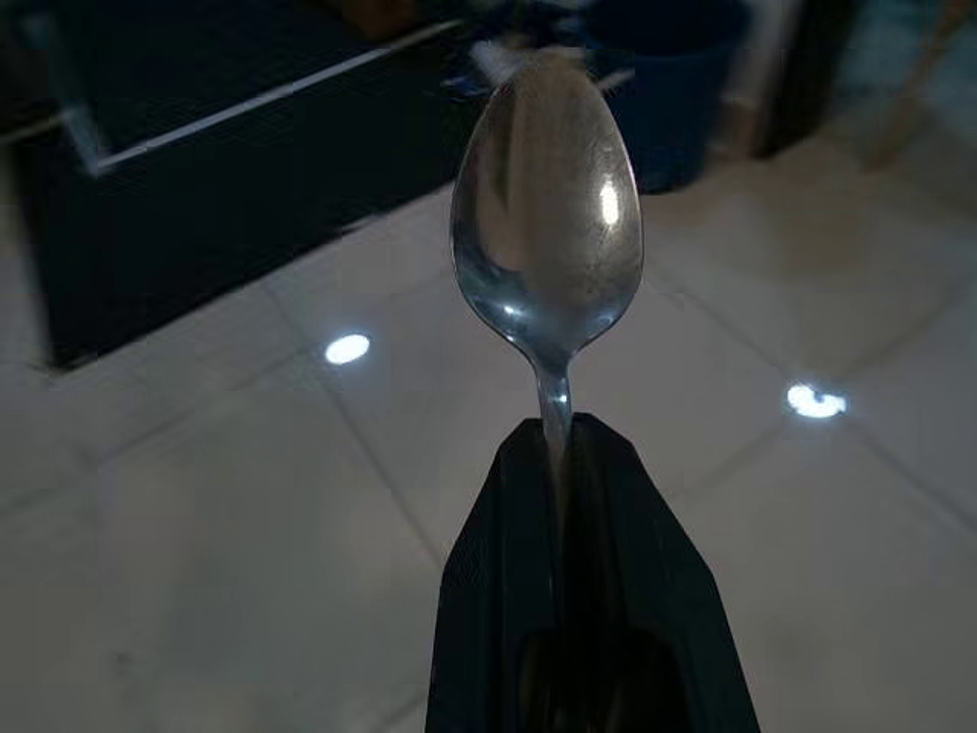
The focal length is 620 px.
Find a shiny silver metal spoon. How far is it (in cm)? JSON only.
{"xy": [547, 248], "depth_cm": 11.9}
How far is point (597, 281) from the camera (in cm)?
11.7
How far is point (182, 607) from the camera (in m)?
0.802
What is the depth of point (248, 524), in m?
0.851
